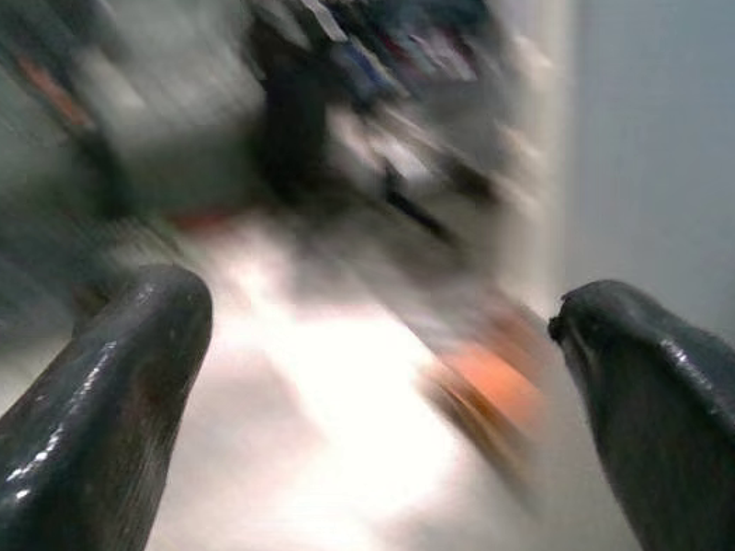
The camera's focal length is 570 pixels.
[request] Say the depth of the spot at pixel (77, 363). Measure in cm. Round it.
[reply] 7 cm.
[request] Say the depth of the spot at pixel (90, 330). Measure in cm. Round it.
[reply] 7 cm.
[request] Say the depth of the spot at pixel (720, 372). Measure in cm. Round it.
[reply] 7 cm.
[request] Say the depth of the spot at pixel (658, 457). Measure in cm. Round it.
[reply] 8 cm.
